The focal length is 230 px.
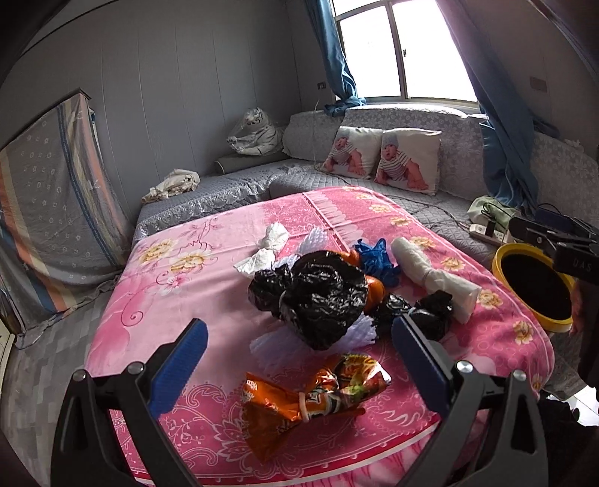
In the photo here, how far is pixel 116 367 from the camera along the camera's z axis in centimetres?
22.7

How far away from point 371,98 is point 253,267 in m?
2.142

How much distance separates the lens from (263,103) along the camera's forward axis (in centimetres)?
214.2

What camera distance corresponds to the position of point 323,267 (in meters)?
0.226

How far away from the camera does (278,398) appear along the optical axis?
155mm

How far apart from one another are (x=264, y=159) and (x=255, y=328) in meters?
2.125

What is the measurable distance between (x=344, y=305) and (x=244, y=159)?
2158 millimetres

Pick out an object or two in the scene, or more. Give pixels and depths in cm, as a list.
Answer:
- blue bag (374, 254): 35.1 cm
- orange snack wrapper (315, 397): 15.7 cm
- grey quilted sofa (412, 195): 101.9 cm
- pink flowered cloth (158, 284): 39.2 cm
- rolled white paper (434, 278): 25.9 cm
- big black plastic bag (318, 295): 20.1 cm

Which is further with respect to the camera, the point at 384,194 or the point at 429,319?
the point at 384,194

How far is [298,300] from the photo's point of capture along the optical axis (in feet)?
0.676

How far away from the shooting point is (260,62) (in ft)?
6.150

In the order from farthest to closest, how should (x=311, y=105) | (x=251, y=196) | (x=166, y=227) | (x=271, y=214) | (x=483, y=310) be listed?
1. (x=311, y=105)
2. (x=251, y=196)
3. (x=166, y=227)
4. (x=271, y=214)
5. (x=483, y=310)

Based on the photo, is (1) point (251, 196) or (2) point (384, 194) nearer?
(2) point (384, 194)

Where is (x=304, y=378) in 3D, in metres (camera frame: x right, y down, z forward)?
(0.005, 0.130, 0.218)

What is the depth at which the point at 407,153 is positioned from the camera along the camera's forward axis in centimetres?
106.6

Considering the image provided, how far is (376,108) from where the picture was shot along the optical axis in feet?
4.471

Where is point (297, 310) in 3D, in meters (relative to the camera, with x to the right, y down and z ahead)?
(-0.002, 0.048, 0.196)

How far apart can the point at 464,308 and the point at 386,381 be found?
136 millimetres
